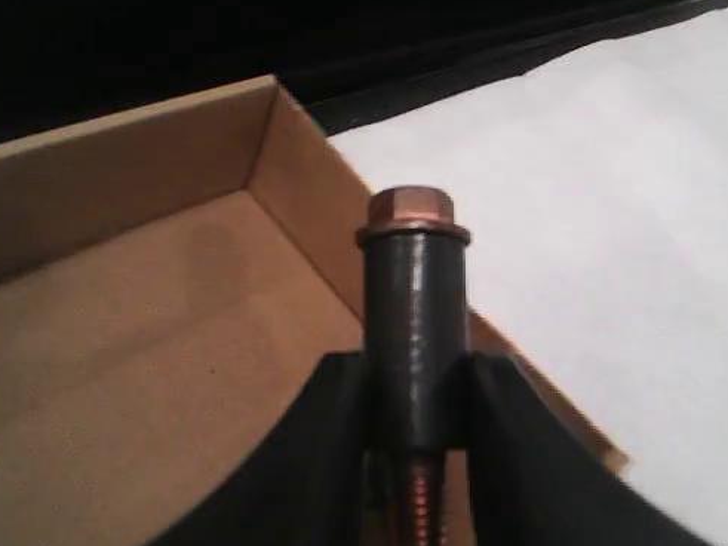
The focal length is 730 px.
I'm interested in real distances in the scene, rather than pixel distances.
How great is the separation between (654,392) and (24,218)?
0.190m

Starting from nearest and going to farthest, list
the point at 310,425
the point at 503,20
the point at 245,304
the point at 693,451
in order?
the point at 310,425
the point at 245,304
the point at 693,451
the point at 503,20

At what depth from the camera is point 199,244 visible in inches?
7.94

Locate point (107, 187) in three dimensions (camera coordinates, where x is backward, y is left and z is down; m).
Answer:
(-0.172, 0.059, -0.020)

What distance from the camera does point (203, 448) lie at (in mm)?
176

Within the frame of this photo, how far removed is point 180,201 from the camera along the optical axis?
0.198 meters

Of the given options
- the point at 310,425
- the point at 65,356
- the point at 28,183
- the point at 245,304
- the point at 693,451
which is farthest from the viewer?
the point at 693,451

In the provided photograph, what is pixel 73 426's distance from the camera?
0.168m

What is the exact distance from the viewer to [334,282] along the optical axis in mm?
213

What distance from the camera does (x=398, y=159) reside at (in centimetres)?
24.8

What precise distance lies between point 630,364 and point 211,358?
0.448ft

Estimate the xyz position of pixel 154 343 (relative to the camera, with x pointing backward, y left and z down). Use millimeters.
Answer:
(-184, 50, 17)

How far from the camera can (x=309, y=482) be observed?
0.082m

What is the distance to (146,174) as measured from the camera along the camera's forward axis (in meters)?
0.177

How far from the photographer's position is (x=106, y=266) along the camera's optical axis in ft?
0.620

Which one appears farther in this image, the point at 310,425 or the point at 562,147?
the point at 562,147

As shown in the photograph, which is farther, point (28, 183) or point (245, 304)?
point (245, 304)

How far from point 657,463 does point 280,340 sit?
4.75 inches

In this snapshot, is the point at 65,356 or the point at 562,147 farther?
the point at 562,147

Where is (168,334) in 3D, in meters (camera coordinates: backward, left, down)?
(-0.186, 0.048, 0.015)

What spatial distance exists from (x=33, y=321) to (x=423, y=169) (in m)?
0.130

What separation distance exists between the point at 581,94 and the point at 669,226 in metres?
0.069

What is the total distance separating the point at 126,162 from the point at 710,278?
0.716 ft
